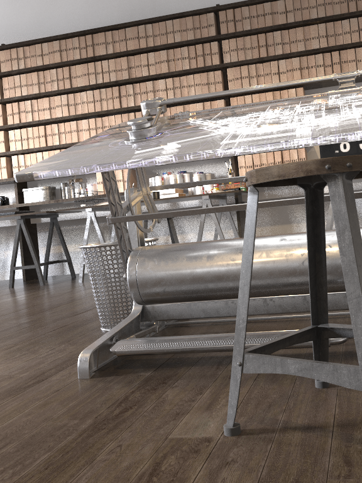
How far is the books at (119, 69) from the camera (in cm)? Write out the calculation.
Edges: (117, 57), (120, 80)
True size ≈ 22.1 cm
Apparent size = √((120 − 117)² + (80 − 57)²) = 23 px
Focal length ≈ 560 px
Depth = focal length × true size ÷ apparent size = 560 × 22.1 ÷ 23 = 538.1 cm
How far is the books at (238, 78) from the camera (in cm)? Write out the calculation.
Edges: (237, 66), (238, 88)
True size ≈ 20.9 cm
Apparent size = √((238 − 237)² + (88 − 66)²) = 22 px
Depth = focal length × true size ÷ apparent size = 560 × 20.9 ÷ 22 = 532.0 cm
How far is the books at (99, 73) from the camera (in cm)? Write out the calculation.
Edges: (98, 61), (100, 83)
True size ≈ 22.3 cm
Apparent size = √((100 − 98)² + (83 − 61)²) = 22 px
Depth = focal length × true size ÷ apparent size = 560 × 22.3 ÷ 22 = 567.6 cm
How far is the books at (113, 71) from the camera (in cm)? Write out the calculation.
Edges: (112, 59), (113, 81)
True size ≈ 22.0 cm
Apparent size = √((113 − 112)² + (81 − 59)²) = 22 px
Depth = focal length × true size ÷ apparent size = 560 × 22.0 ÷ 22 = 560.0 cm
